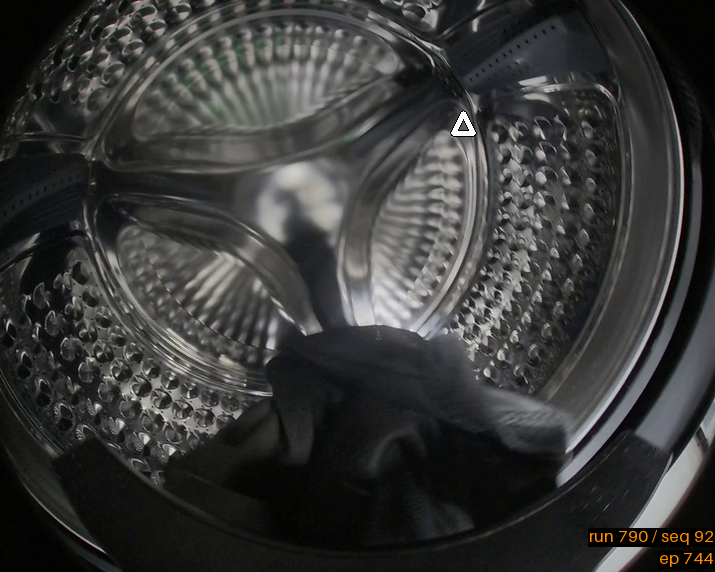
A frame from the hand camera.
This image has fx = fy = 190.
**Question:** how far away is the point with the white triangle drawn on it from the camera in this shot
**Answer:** 6.9 inches

